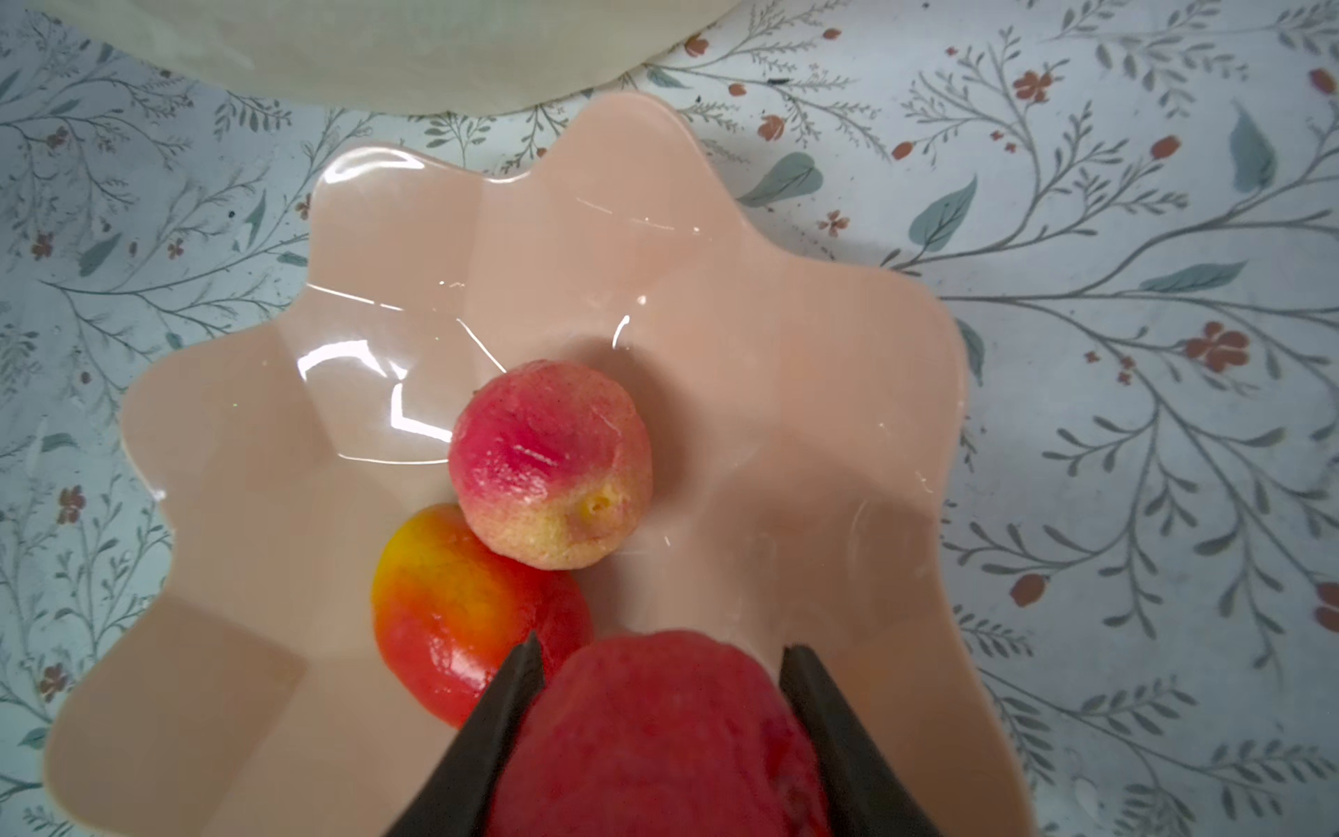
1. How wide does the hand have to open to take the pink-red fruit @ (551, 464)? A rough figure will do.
6 cm
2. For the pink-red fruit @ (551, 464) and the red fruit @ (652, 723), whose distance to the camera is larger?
the pink-red fruit
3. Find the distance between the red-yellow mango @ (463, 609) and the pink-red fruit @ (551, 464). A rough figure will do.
5 cm
